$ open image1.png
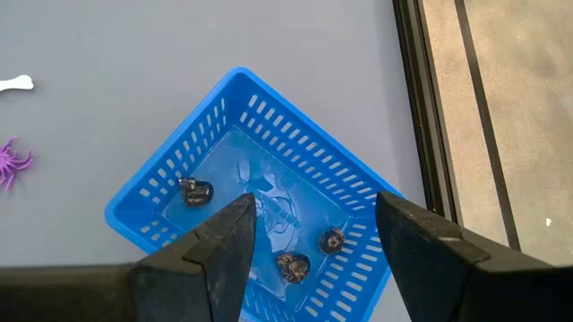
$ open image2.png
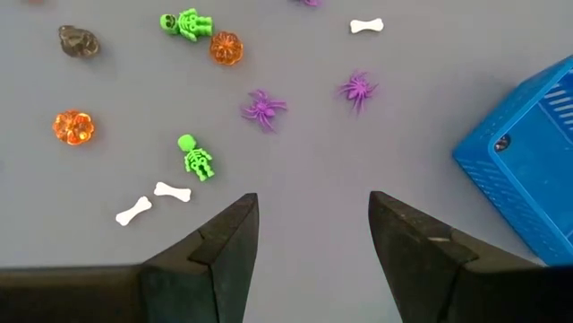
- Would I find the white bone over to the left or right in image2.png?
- left
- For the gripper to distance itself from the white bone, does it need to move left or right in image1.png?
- right
